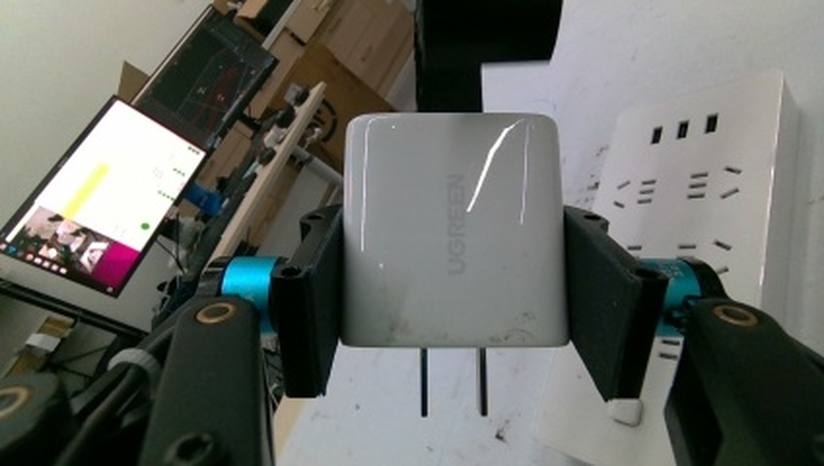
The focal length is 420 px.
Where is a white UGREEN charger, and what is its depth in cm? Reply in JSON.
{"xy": [453, 206], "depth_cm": 8.1}
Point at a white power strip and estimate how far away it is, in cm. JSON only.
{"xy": [694, 199], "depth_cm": 21.0}
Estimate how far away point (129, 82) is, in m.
2.114
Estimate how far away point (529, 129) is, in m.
0.083
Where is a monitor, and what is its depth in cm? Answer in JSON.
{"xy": [78, 232], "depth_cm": 153.9}
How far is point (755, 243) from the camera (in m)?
0.181
